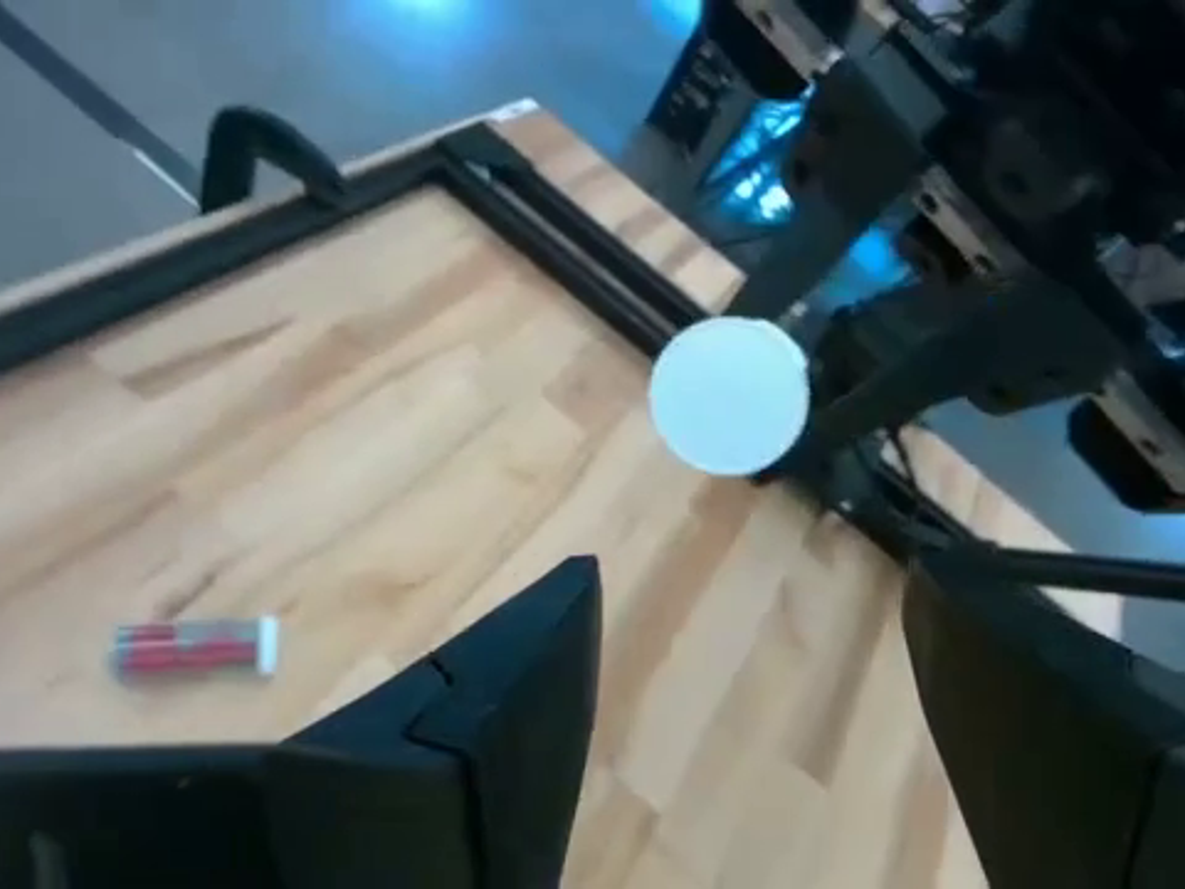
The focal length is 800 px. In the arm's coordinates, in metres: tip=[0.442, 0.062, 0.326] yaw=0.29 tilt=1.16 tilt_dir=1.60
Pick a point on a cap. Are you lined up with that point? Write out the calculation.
Cap: at (729, 393)
Spot straight below the gripper: below the image
Gap right in the image ≈ -0.004 m
Gap up in the image ≈ 0.035 m
Image right, in the arm's axes = (cos(yaw), sin(yaw)) = (cos(0.29), sin(0.29)) = (0.958, 0.286)
Image up, in the arm's axes = (-sin(yaw), cos(yaw)) = (-0.286, 0.958)
Move = gap right · image right + gap up · image up = -0.004 · (0.958, 0.286) + 0.035 · (-0.286, 0.958) = (-0.014, 0.032) m
Goal = tip + move = (0.442, 0.062) + (-0.014, 0.032) = (0.428, 0.094) m
Distance to move = √((-0.014)² + 0.032²) = 0.035 m
Lined up (within 0.02 m)? 0.035 ≥ 0.02, so no
